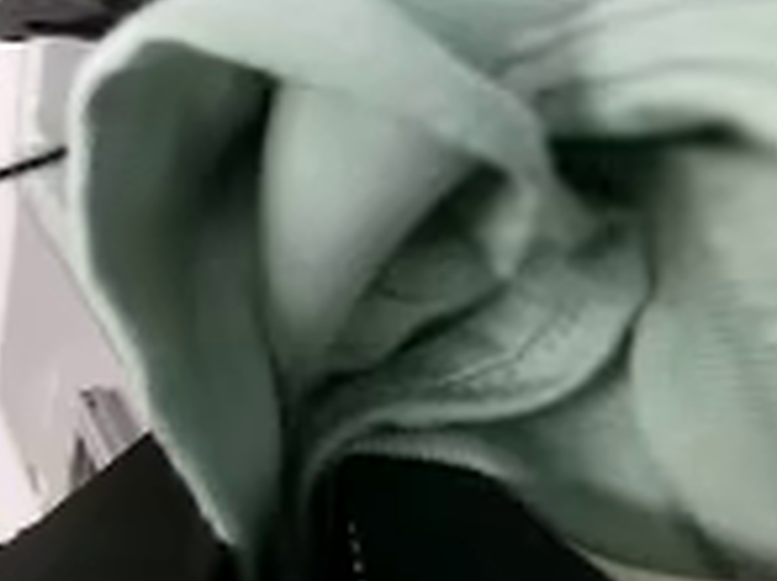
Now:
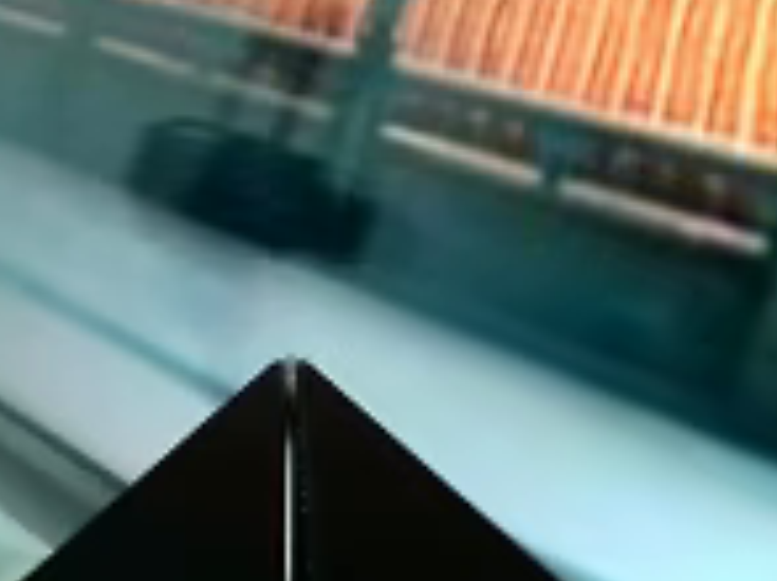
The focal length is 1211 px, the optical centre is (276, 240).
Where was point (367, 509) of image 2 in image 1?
on the gripper
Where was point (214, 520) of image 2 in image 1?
on the gripper
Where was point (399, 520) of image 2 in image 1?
on the gripper
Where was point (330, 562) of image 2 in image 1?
on the gripper
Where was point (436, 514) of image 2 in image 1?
on the gripper
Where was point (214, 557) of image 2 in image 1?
on the gripper
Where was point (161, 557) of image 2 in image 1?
on the gripper
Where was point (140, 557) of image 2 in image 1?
on the gripper
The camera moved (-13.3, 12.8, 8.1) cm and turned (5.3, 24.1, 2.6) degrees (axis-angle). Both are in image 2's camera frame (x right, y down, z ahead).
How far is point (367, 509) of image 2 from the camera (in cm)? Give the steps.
In image 1: it moves with the camera, so can't triangulate
Depth by eye ≈ 14.2 cm
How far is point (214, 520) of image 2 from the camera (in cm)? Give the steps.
In image 1: it moves with the camera, so can't triangulate
Depth by eye ≈ 13.8 cm
